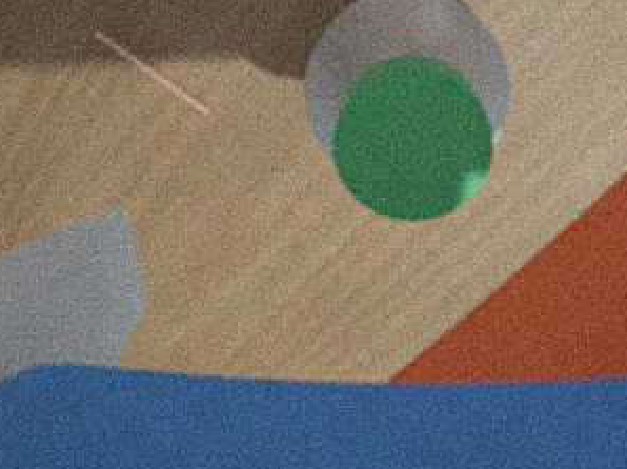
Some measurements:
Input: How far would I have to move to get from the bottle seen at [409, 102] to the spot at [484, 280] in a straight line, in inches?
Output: 6.6 inches
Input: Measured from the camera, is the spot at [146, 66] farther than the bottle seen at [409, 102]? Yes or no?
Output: yes
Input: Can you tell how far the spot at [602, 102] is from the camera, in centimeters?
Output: 22.2 centimeters
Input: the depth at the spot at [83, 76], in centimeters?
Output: 24.0 centimeters
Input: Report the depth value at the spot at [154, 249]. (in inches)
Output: 10.8 inches
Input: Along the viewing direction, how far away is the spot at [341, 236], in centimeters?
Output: 26.1 centimeters
